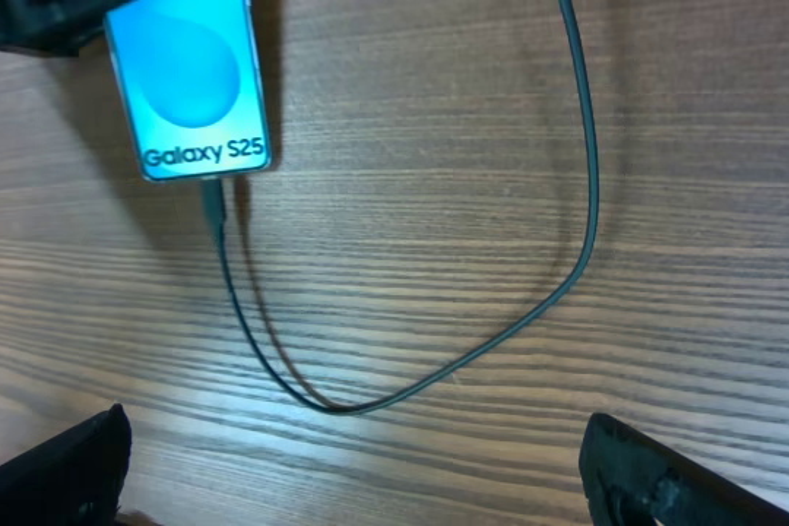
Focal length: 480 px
How far must I translate sideways so my jaws align with the phone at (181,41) in cm?
Left 8.5 cm.
Vertically, in the tool's frame, how far is it from the tool tip's line to the phone in cm?
Up 7.4 cm.
Still short of the phone after the jaws advance 30 cm straight ahead?
No.
